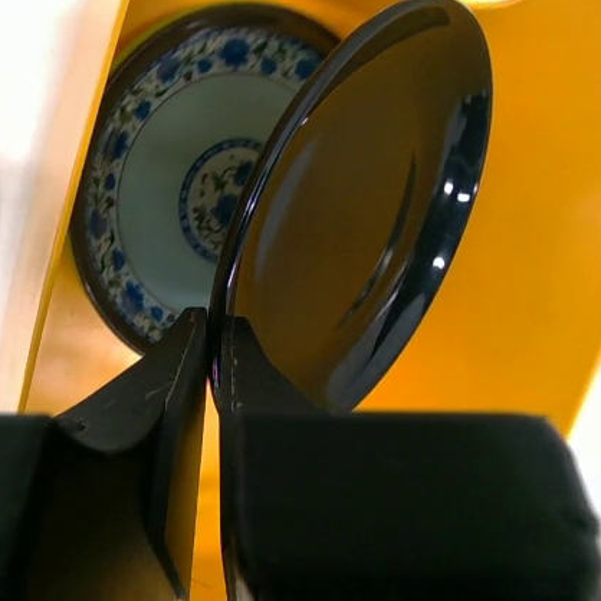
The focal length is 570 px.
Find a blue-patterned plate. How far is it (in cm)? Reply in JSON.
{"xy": [190, 108], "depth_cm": 21.6}
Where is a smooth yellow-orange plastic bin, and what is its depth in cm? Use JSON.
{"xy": [590, 53], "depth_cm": 20.1}
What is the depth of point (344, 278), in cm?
19.1
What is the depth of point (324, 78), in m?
0.145
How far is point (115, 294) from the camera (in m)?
0.213
